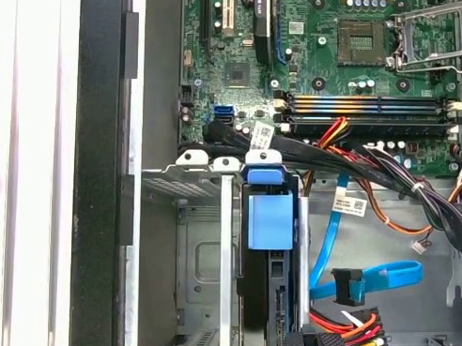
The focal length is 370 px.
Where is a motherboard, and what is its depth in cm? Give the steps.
Position in the image: (287, 53)
Edge pixels: (182, 74), (458, 77)
Apparent size = √((458 - 182)² + (77 - 74)²) = 276 px
Real size ≈ 24.3 cm
Distance = focal length × real size / apparent size = 370 × 24.3 / 276 = 32.6 cm
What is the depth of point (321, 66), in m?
0.328
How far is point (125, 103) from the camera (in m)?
0.168
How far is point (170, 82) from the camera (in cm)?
28.5
